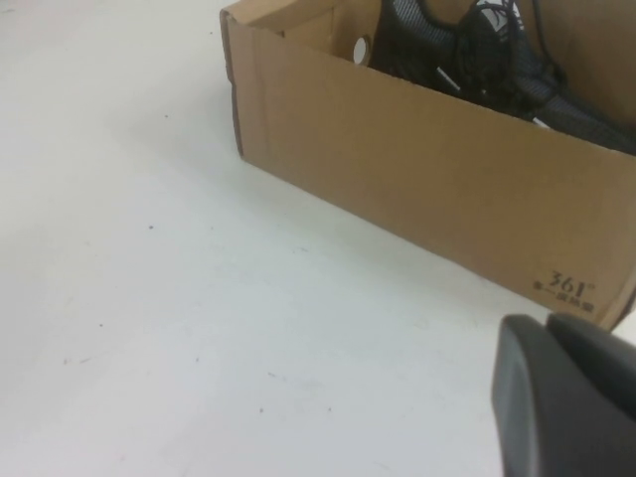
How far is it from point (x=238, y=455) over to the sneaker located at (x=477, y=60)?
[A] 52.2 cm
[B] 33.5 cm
B
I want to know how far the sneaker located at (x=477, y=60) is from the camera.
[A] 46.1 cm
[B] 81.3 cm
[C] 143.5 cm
A
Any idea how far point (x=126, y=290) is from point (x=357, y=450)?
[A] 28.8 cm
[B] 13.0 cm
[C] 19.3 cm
C
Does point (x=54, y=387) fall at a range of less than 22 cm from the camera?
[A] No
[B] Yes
A
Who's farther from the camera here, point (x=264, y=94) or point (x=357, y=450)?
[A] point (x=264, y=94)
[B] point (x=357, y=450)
A
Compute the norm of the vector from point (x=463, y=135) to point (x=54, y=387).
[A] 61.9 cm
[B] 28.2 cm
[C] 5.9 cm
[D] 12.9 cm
B
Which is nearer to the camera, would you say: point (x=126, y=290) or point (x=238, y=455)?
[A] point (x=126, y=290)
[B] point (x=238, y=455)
B
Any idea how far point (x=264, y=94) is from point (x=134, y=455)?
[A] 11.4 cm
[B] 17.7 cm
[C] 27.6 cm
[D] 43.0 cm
C
